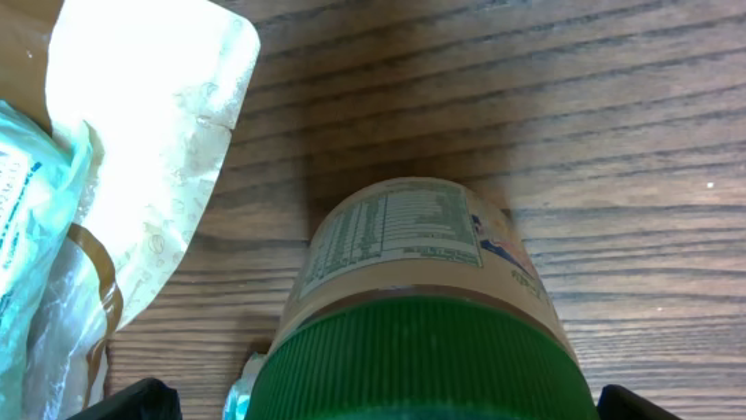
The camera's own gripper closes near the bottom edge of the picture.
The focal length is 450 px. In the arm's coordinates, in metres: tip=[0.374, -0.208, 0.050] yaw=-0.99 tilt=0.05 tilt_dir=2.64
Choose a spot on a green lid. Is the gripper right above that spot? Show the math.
Green lid: at (420, 389)
Spot straight below the gripper: (384, 272)
Offset right in the picture ≈ 0.007 m
Offset up in the picture ≈ 0.028 m (as if seen from straight overhead; perspective puts the point's pixel below the landing spot)
Picture right, in the arm's axes = (cos(yaw), sin(yaw)) = (cos(-0.99), sin(-0.99)) = (0.549, -0.836)
Picture up, in the arm's axes = (-sin(yaw), cos(yaw)) = (0.836, 0.549)
Move = offset right · picture right + offset up · picture up = 0.007 · (0.549, -0.836) + 0.028 · (0.836, 0.549) = (0.027, 0.010) m
Goal = tip + move = (0.374, -0.208) + (0.027, 0.010) = (0.401, -0.198) m
Length of the move = √(0.027² + 0.010²) = 0.029 m
Lined up (within 0.02 m)? 0.029 ≥ 0.02, so no
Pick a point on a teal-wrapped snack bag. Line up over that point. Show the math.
Teal-wrapped snack bag: at (11, 179)
Spot straight below the gripper: (384, 272)
Offset right in the picture ≈ -0.089 m
Offset up in the picture ≈ 0.039 m
Picture right, in the arm's axes = (cos(yaw), sin(yaw)) = (cos(-0.99), sin(-0.99)) = (0.549, -0.836)
Picture up, in the arm's axes = (-sin(yaw), cos(yaw)) = (0.836, 0.549)
Move = offset right · picture right + offset up · picture up = -0.089 · (0.549, -0.836) + 0.039 · (0.836, 0.549) = (-0.016, 0.096) m
Goal = tip + move = (0.374, -0.208) + (-0.016, 0.096) = (0.358, -0.112) m
Length of the move = √((-0.016)² + 0.096²) = 0.097 m
Lined up before the move (within 0.02 m)? 0.097 ≥ 0.02, so no
